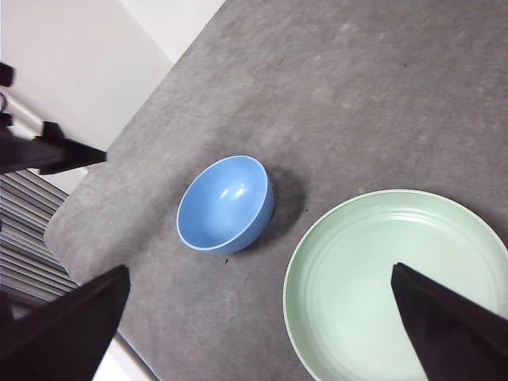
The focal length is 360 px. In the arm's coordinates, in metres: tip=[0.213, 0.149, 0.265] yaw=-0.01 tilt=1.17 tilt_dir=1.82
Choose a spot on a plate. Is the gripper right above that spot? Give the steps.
Plate: at (357, 286)
Spot straight below the gripper: below the image
Error right in the image ≈ -0.029 m
Error up in the image ≈ 0.104 m
Image right, in the arm's axes = (cos(yaw), sin(yaw)) = (cos(-0.01), sin(-0.01)) = (1.000, -0.010)
Image up, in the arm's axes = (-sin(yaw), cos(yaw)) = (0.010, 1.000)
Move = error right × image right + error up × image up = -0.029 × (1.000, -0.010) + 0.104 × (0.010, 1.000) = (-0.028, 0.104) m
Target = tip + move = (0.213, 0.149) + (-0.028, 0.104) = (0.185, 0.253) m
Distance to move = √((-0.028)² + 0.104²) = 0.108 m
Lined up (within 0.02 m)? 0.108 ≥ 0.02, so no
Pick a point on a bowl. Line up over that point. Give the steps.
Bowl: at (224, 203)
Spot straight below the gripper: below the image
Error right in the image ≈ -0.188 m
Error up in the image ≈ 0.259 m
Image right, in the arm's axes = (cos(yaw), sin(yaw)) = (cos(-0.01), sin(-0.01)) = (1.000, -0.010)
Image up, in the arm's axes = (-sin(yaw), cos(yaw)) = (0.010, 1.000)
Move = error right × image right + error up × image up = -0.188 × (1.000, -0.010) + 0.259 × (0.010, 1.000) = (-0.185, 0.261) m
Target = tip + move = (0.213, 0.149) + (-0.185, 0.261) = (0.028, 0.410) m
Distance to move = √((-0.185)² + 0.261²) = 0.320 m
Already lined up (within 0.02 m)? 0.320 ≥ 0.02, so no
